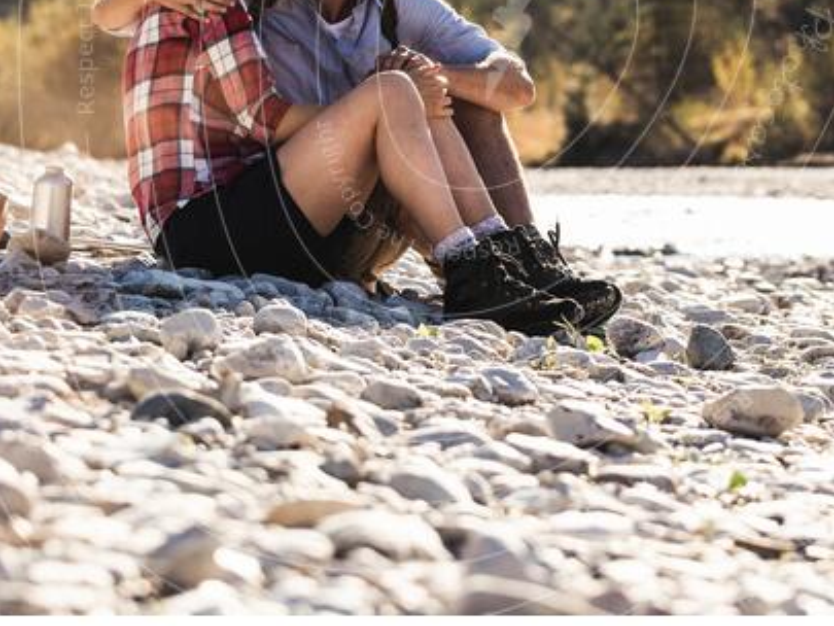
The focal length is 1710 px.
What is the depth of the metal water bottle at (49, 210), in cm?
652.7
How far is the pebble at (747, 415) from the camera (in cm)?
490.2
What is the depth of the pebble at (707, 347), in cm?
621.1
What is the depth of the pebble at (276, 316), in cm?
541.4
